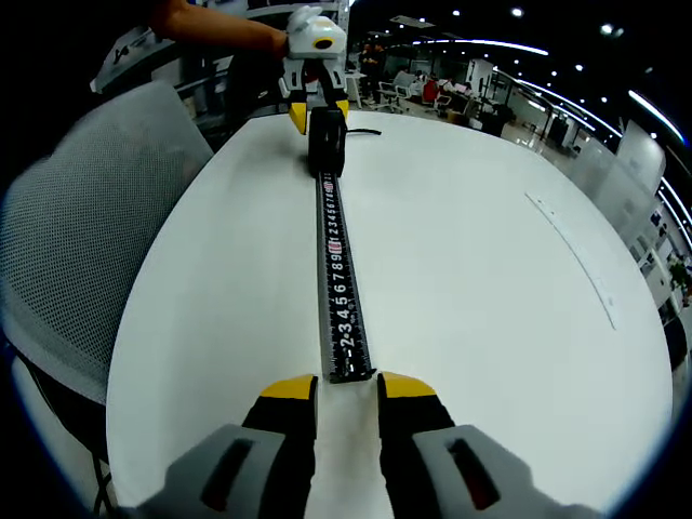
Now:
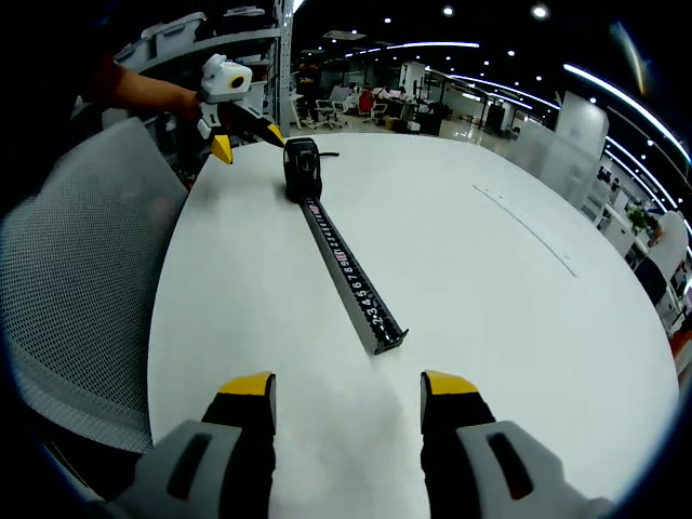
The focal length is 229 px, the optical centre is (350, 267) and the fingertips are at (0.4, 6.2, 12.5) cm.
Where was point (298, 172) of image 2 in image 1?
[319, 142]
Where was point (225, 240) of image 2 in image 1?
[230, 209]
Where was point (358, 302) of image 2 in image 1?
[331, 312]
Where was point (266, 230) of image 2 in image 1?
[273, 203]
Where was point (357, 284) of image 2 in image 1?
[340, 288]
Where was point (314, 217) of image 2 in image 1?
[322, 196]
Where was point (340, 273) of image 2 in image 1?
[324, 268]
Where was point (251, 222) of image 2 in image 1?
[259, 192]
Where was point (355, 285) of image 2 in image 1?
[337, 289]
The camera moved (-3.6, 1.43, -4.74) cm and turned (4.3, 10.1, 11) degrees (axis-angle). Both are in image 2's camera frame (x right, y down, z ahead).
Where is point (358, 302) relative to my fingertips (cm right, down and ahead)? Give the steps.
Same point in image 1: (331, 312)
Lens distortion: small
Corrected for the turn = (331, 312) rotated by (-4.3, -10.1, -11) degrees = (300, 339)
Disparity in x = 300 - 358 = -58 px
Pixels from centre = 300 - 350 = -50 px
Depth = (focal length * move right - pixels from centre * move ahead) / disparity = (229 * (-3.6) - (-50) * (-4.74)) / (-58) = (-824.4 - 237) / (-58) = -1061.4 / (-58) = 18.3 cm
Right of the camera = (x - centre x) * depth / focal length = (358 - 350) * 18.3 / 229 = 0.6 cm
Down from the camera = (y - centre y) * depth / focal length = (302 - 267) * 18.3 / 229 = 2.8 cm
From the fingertips = (right, down, depth) - fingertips = (0.6, 2.8, 18.3) - (0.4, 6.2, 12.5) = (0.2, -3.4, 5.8) cm
Would the fingertips close on that exact spot? no
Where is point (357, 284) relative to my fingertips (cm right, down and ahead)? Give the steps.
Same point in image 1: (340, 288)
Lens distortion: small
Corrected for the turn = (340, 288) rotated by (-4.3, -10.1, -11) degrees = (305, 312)
Disparity in x = 305 - 357 = -52 px
Pixels from centre = 305 - 350 = -45 px
Depth = (focal length * move right - pixels from centre * move ahead) / disparity = (229 * (-3.6) - (-45) * (-4.74)) / (-52) = (-824.4 - 213.3) / (-52) = -1037.7 / (-52) = 20.0 cm
Right of the camera = (x - centre x) * depth / focal length = (357 - 350) * 20.0 / 229 = 0.6 cm
Down from the camera = (y - centre y) * depth / focal length = (284 - 267) * 20.0 / 229 = 1.5 cm
From the fingertips = (right, down, depth) - fingertips = (0.6, 1.5, 20.0) - (0.4, 6.2, 12.5) = (0.2, -4.7, 7.5) cm
Would the fingertips close on that exact spot? no
